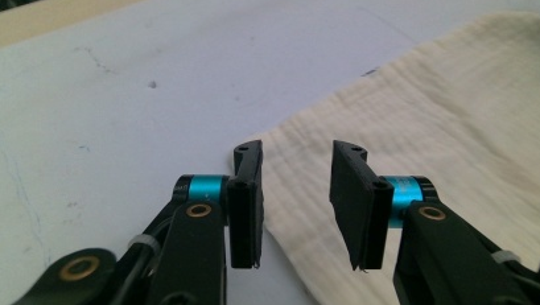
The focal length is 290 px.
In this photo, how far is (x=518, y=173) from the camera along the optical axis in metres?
0.175

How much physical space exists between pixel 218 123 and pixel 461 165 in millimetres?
153

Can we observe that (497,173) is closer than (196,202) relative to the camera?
No

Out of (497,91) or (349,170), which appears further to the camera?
(497,91)

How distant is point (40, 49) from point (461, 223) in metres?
0.270

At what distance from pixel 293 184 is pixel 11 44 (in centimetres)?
22.8

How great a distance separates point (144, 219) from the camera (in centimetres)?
14.8

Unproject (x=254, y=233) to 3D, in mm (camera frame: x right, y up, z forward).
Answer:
(-4, -22, 78)

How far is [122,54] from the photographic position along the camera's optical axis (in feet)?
0.684

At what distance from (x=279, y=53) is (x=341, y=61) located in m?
0.047

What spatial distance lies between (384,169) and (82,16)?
260 mm

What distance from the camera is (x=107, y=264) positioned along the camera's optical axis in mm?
54

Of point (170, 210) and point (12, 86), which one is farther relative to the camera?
point (12, 86)

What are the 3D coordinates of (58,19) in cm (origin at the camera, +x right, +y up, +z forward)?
(-16.8, 10.6, 22.5)

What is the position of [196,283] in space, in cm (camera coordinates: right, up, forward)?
(-1.3, -2.3, 5.0)

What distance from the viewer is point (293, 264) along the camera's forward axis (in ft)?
0.462

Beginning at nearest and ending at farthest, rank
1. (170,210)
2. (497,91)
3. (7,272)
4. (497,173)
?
1. (170,210)
2. (7,272)
3. (497,173)
4. (497,91)

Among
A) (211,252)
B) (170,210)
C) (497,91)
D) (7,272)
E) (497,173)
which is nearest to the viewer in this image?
(211,252)

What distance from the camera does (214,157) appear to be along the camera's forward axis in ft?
0.555

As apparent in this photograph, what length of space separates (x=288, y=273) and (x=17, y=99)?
200 millimetres

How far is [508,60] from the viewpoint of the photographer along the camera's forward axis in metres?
0.230

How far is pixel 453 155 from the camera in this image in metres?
0.179

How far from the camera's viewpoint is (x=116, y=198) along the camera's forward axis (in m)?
0.153
